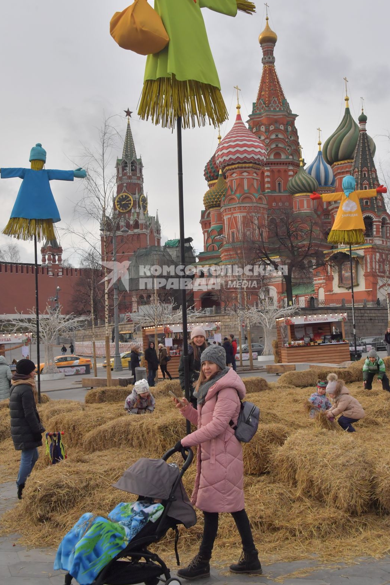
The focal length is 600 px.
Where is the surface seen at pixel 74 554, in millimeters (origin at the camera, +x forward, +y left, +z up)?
(3896, 775, -1687)

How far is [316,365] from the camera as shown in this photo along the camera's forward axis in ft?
69.7

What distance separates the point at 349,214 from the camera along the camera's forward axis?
18.9m

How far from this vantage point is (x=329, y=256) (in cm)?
5308

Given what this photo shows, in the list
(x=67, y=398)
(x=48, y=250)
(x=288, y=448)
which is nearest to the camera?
(x=288, y=448)

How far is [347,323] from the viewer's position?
47.6 meters

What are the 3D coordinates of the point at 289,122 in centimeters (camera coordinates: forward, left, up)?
(6829, -1082, 1948)

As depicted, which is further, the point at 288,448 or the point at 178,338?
the point at 178,338

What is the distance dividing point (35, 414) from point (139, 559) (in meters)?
3.06

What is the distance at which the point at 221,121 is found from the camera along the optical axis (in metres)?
6.64

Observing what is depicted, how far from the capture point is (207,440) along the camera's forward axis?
14.4 ft

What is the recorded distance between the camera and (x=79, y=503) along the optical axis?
5.89 meters

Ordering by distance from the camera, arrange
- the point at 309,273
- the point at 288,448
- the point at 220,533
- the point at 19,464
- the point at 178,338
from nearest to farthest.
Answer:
1. the point at 220,533
2. the point at 288,448
3. the point at 19,464
4. the point at 178,338
5. the point at 309,273

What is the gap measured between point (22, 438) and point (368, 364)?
26.6 ft

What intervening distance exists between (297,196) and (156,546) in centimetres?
6035

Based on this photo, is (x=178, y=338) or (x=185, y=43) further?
(x=178, y=338)

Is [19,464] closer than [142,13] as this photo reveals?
No

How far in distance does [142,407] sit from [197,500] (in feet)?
15.9

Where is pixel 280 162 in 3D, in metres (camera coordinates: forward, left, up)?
(67.09, -9.64, 14.58)

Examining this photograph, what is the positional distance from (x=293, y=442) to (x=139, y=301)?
6363cm

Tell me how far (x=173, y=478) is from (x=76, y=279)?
72.0 meters

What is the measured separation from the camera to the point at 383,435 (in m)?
7.97

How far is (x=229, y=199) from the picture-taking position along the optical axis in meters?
61.8
